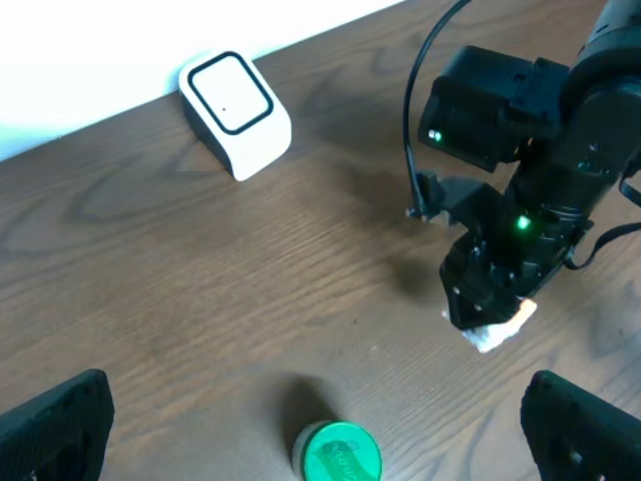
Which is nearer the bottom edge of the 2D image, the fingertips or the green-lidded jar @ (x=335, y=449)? the green-lidded jar @ (x=335, y=449)
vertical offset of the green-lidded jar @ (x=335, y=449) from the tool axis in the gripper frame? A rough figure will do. 24 centimeters down
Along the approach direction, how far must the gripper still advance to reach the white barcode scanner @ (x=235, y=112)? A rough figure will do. 42 centimeters
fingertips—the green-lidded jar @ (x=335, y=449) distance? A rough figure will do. 30 centimeters
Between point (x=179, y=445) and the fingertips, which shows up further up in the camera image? the fingertips
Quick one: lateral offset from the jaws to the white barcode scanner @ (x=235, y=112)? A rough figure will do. 9 centimeters to the left
